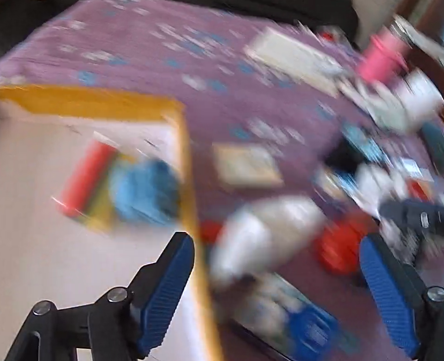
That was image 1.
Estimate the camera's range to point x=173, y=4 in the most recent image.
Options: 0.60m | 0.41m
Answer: 0.60m
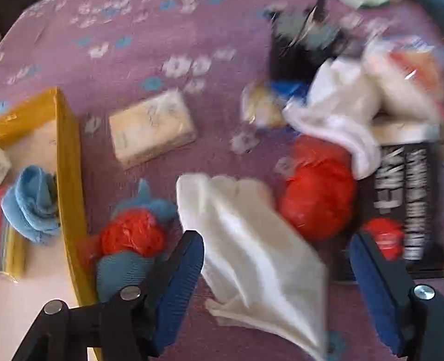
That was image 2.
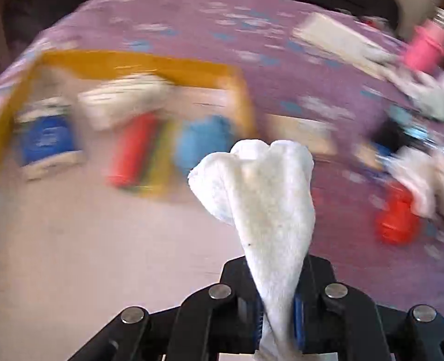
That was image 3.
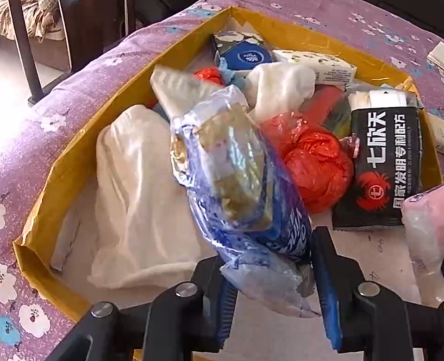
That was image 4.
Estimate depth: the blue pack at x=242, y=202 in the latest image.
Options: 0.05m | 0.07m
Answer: 0.07m
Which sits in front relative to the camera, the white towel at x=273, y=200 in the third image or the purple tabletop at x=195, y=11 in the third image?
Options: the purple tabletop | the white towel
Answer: the white towel
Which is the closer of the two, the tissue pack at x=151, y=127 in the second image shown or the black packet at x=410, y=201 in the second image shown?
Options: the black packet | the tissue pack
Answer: the black packet
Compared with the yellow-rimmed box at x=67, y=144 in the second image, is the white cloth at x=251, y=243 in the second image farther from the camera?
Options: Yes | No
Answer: No
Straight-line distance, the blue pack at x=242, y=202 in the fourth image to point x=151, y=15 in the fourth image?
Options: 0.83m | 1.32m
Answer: 1.32m
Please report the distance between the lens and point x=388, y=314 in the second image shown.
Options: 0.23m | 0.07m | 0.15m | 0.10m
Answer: 0.07m
